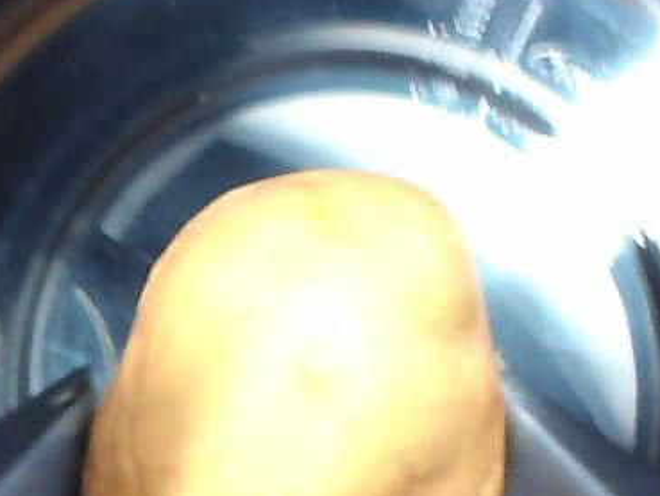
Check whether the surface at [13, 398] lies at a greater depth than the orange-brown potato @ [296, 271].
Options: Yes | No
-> Yes
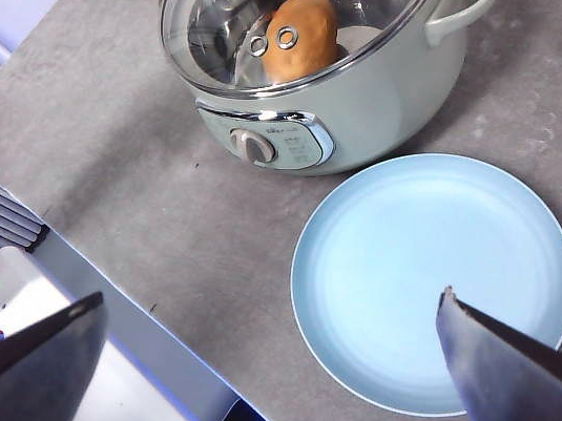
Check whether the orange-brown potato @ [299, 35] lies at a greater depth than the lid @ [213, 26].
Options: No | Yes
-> No
